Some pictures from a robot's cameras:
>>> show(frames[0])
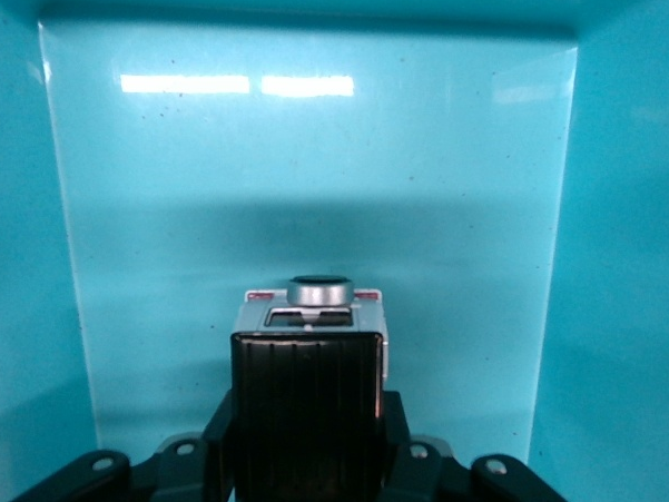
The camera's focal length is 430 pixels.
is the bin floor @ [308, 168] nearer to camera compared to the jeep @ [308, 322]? No
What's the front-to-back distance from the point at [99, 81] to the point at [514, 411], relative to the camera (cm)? Depth difference is 5 centimetres.
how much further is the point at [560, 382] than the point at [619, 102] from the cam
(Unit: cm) Approximately 3 centimetres.
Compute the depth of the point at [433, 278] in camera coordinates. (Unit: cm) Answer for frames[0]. That's 20 centimetres.
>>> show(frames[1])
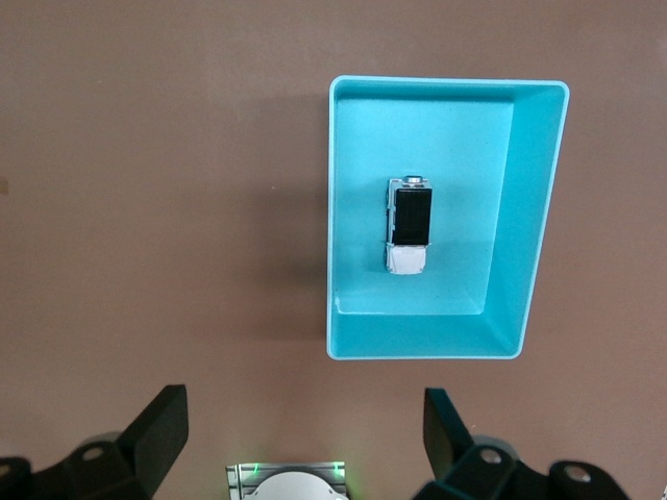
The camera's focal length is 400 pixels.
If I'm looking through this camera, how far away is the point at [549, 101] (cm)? 42 centimetres from the camera.
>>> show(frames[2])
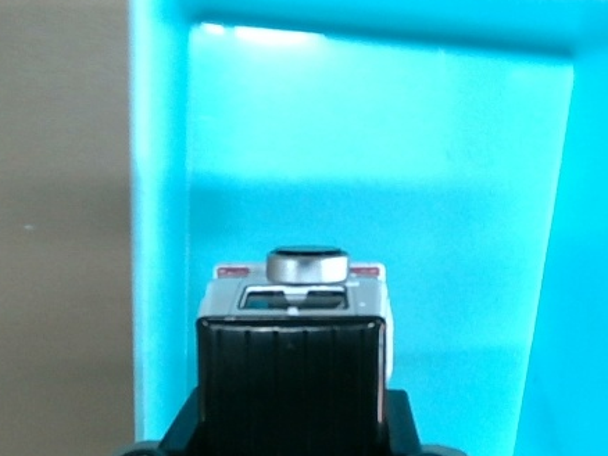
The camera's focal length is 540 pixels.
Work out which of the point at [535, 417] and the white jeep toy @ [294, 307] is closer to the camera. I'd say the white jeep toy @ [294, 307].
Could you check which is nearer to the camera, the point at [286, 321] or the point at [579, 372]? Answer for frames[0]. It looks like the point at [286, 321] is nearer.
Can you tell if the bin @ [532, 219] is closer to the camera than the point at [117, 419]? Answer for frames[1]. Yes
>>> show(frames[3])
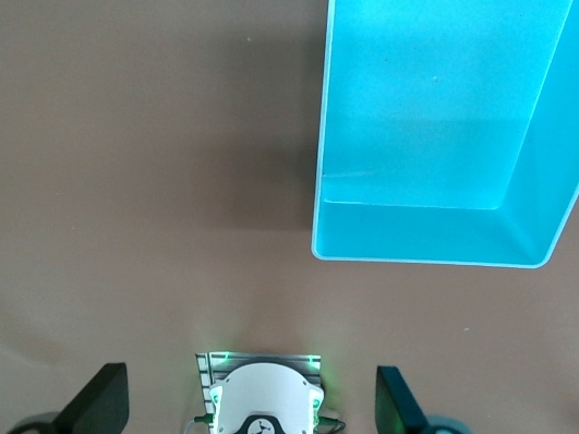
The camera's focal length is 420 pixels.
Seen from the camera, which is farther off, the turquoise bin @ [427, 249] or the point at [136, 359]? The point at [136, 359] sits farther back.
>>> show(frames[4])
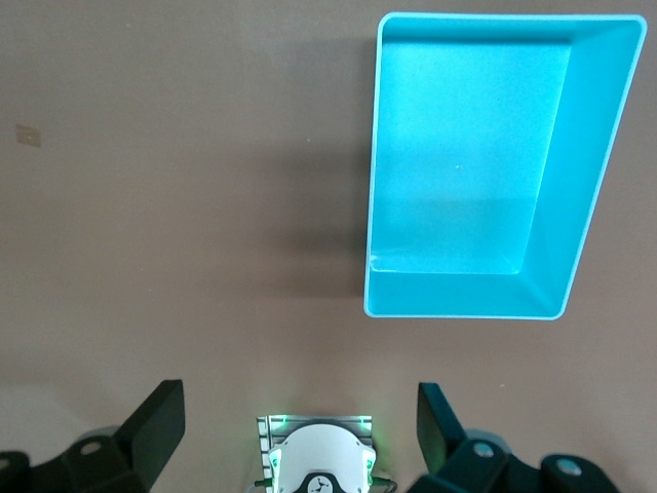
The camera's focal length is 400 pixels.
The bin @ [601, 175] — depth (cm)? That's 40 centimetres.
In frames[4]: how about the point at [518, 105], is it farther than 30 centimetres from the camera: Yes
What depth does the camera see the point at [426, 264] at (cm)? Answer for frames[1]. About 56 centimetres.
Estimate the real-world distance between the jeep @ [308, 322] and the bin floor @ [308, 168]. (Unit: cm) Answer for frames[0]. Looks like 8 centimetres.
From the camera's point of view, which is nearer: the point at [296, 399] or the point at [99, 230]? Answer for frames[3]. The point at [99, 230] is closer.
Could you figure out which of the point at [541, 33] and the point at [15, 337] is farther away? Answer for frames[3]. It's the point at [15, 337].
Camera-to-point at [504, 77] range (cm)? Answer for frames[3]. The depth is 43 centimetres.
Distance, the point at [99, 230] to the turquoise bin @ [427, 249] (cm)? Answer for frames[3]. Around 40 centimetres, point to point.
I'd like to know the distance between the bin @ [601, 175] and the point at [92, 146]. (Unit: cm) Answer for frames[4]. About 59 centimetres.
